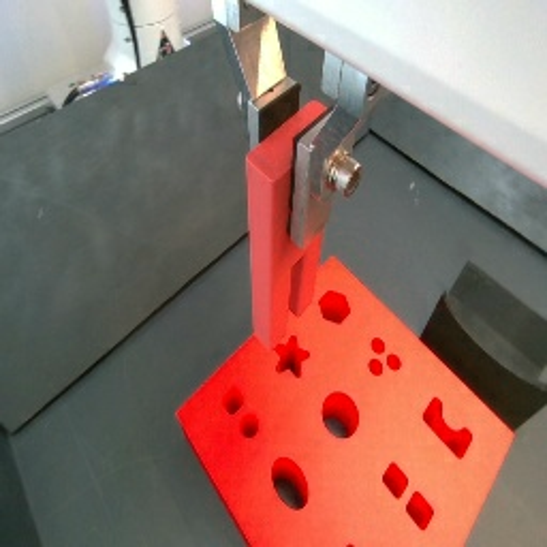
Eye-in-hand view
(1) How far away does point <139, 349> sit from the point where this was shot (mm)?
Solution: 410
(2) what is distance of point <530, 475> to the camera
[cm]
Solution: 34.0
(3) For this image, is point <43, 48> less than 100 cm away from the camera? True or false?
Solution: True
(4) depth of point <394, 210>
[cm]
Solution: 53.0
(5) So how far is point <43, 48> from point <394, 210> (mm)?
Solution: 671
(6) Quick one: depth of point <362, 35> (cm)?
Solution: 7.5
